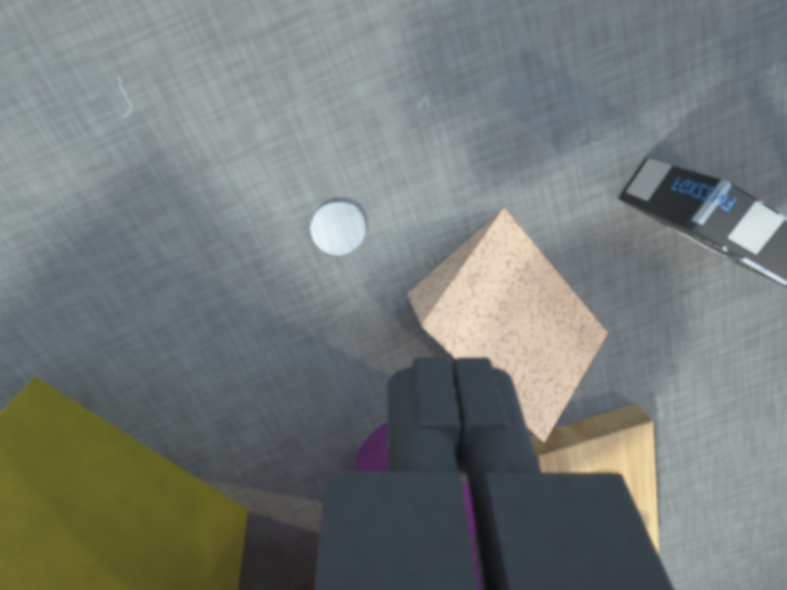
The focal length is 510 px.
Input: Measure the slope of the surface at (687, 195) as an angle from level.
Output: approximately 90 degrees
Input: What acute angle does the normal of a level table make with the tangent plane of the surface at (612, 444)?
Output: approximately 90 degrees
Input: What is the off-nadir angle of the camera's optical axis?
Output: approximately 26 degrees
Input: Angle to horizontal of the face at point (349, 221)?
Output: approximately 0 degrees
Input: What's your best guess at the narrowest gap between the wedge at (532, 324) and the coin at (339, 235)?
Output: approximately 0.026 m
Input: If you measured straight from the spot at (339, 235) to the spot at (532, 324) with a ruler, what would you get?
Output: approximately 0.075 m
